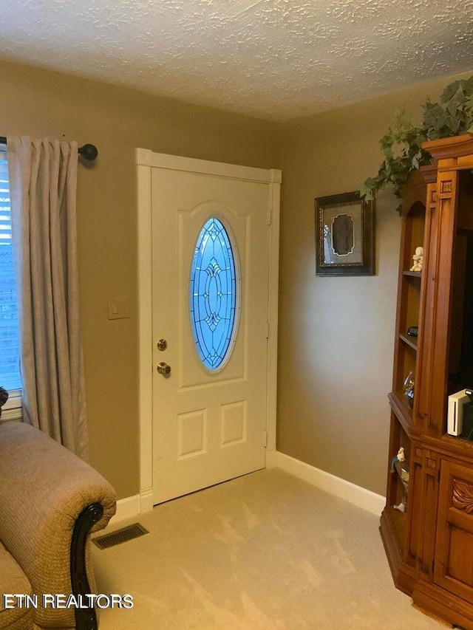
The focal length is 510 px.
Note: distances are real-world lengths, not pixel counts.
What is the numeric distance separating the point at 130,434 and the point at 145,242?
1077mm

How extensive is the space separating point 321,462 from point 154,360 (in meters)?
1.27

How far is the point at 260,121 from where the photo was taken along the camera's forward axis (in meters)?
3.26

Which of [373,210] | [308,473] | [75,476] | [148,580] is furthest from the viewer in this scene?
[308,473]

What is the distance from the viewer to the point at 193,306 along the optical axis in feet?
10.00

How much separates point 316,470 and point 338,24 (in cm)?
251

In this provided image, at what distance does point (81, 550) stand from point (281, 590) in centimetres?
99

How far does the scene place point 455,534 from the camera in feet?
6.67

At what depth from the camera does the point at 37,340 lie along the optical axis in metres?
2.41

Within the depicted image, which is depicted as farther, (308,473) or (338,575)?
(308,473)

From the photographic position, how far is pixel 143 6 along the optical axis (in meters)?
1.81

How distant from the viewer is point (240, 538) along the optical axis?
106 inches

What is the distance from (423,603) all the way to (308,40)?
2368 mm

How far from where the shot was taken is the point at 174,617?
209cm

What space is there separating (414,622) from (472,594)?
267 mm

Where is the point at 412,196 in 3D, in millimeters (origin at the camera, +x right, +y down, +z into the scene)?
(826, -557, 2414)

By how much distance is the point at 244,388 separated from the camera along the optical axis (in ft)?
11.0

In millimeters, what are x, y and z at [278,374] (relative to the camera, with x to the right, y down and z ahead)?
(287, 407, 3529)

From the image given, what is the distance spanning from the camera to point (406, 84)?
2.58 metres

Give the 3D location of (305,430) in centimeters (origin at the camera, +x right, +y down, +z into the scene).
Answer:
(45, 76, 338)

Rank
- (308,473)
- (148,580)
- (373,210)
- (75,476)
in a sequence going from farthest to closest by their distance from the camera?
(308,473)
(373,210)
(148,580)
(75,476)

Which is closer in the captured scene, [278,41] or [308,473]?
[278,41]

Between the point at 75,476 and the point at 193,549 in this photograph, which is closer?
the point at 75,476
